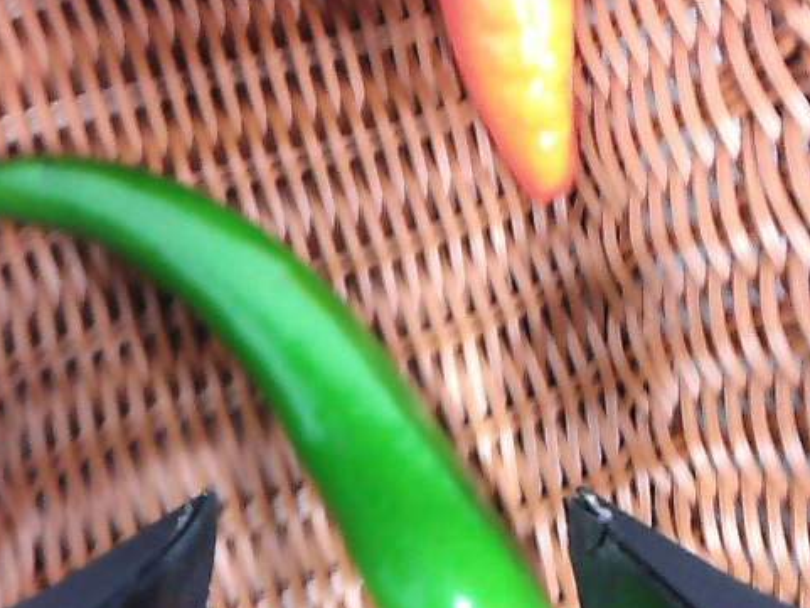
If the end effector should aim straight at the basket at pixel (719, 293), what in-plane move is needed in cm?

6.1 right; 3.2 up

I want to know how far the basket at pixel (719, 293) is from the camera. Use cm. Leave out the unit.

14.7

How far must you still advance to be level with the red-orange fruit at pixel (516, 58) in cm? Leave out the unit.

5.3

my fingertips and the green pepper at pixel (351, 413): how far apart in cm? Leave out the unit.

2.5

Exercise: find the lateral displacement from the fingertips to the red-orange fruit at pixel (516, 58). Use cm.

2.2 right

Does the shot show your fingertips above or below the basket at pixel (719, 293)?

below

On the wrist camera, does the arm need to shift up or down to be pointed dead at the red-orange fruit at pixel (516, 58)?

up

